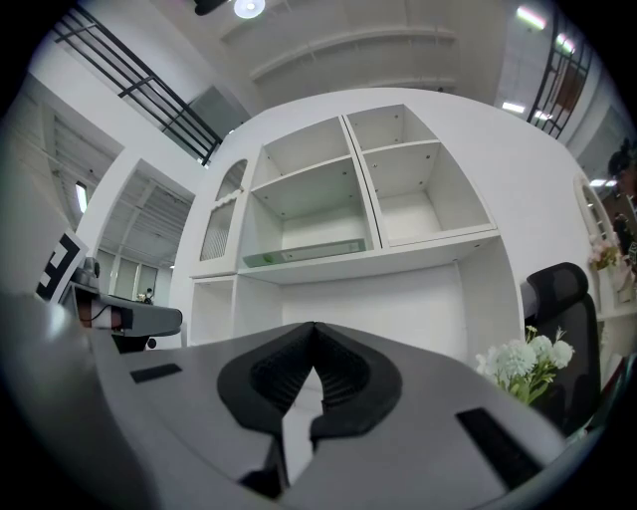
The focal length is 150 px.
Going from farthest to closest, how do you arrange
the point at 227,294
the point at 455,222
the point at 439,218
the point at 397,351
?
the point at 227,294 > the point at 439,218 > the point at 455,222 > the point at 397,351

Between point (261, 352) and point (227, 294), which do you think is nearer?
point (261, 352)

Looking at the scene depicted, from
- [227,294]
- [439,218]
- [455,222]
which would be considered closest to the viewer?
[455,222]

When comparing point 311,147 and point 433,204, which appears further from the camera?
point 311,147

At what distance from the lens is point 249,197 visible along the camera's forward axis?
1.715 feet

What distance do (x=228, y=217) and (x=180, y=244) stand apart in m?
1.31

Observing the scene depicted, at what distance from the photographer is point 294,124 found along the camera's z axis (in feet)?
3.72

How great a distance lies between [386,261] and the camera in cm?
35.1

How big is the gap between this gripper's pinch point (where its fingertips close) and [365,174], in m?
0.40

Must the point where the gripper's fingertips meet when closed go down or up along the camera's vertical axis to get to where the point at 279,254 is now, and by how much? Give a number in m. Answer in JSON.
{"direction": "up", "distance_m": 0.046}

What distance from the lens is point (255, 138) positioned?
1345 mm

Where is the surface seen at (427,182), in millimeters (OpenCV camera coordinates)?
(439, -276, 494)

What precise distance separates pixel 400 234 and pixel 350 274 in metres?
0.25

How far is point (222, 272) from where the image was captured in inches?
17.20

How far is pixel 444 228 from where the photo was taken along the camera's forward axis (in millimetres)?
456

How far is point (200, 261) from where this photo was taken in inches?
20.29

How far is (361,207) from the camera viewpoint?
2.027ft

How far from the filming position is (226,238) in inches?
19.44

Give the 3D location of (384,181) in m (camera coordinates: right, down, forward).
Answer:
(0.251, -0.263, 0.509)

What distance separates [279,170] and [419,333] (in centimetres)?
99.2

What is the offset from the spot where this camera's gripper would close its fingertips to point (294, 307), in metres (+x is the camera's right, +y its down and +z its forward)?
(-0.090, 0.176, 0.489)

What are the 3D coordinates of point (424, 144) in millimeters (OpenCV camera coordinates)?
(328, -328, 347)

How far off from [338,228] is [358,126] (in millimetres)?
488

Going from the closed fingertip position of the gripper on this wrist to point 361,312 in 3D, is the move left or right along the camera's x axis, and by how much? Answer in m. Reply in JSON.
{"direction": "right", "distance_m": 0.163}

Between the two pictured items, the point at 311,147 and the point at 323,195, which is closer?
the point at 323,195

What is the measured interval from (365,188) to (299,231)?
1.309ft

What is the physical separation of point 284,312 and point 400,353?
60.6 cm
